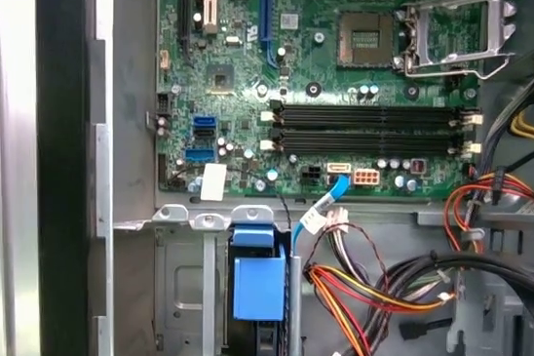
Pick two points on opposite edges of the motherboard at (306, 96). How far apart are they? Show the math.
True span ≈ 24.4 cm
Endpoints: (157, 96), (476, 96)
Span in pixels = 476 - 157 = 319 px
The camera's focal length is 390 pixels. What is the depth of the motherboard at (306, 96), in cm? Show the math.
Distance = focal length × true span / span in pixels = 390 × 24.4 / 319 = 29.8 cm
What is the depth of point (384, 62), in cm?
29.2
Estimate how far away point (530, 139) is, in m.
0.303
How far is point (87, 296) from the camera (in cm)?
15.0
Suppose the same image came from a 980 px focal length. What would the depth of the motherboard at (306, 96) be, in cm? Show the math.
Distance = focal length × true span / span in pixels = 980 × 24.4 / 319 = 75.0 cm
